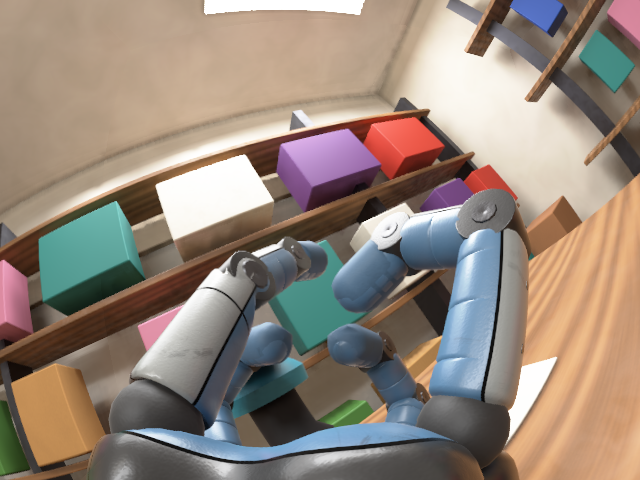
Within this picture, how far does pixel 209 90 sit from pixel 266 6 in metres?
0.666

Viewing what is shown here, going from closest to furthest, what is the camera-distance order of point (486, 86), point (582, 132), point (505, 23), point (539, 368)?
point (539, 368) < point (582, 132) < point (505, 23) < point (486, 86)

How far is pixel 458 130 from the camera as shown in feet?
6.576

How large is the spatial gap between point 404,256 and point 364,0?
7.435 ft

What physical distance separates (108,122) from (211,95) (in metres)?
0.713

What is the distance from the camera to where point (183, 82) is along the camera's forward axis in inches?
55.70

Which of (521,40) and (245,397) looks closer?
(245,397)

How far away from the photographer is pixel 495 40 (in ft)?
4.471

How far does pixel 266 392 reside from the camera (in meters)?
0.140

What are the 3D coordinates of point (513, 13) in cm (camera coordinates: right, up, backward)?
(131.5, 153.9, -113.3)

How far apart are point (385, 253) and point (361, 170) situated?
1262 mm

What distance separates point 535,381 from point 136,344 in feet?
4.522

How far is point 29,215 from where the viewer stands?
44.29 inches

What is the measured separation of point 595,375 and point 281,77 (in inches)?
86.45

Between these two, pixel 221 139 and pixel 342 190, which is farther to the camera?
pixel 221 139

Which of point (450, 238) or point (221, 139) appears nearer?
point (450, 238)

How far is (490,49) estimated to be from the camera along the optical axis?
1.434 m

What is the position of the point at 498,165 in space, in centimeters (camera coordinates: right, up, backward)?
(138.6, 57.9, -182.5)

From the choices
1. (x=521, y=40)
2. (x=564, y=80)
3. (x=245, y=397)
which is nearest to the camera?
(x=245, y=397)

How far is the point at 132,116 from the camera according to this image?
4.500ft

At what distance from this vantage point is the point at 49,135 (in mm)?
1032

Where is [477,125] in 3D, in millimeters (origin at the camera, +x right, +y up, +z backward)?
(1235, 897, -1837)

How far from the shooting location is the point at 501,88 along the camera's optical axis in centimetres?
152.5
